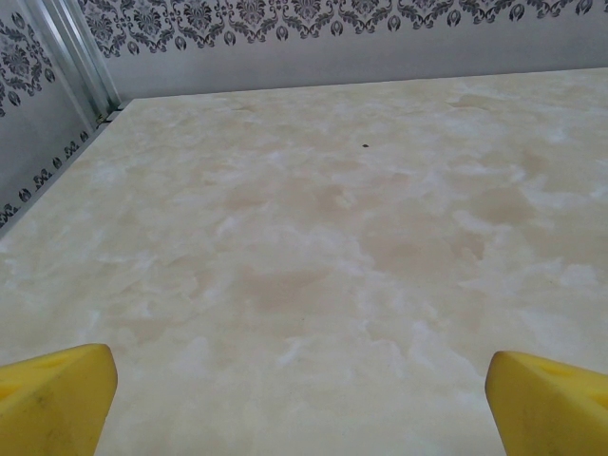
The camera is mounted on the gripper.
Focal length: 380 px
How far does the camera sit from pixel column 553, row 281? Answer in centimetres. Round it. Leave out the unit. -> 19
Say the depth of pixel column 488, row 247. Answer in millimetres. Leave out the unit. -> 212
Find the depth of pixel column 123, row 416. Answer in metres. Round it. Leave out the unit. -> 0.17
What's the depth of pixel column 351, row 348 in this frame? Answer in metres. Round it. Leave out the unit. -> 0.18
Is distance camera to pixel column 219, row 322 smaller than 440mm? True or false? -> True
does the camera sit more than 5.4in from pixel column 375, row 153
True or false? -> True
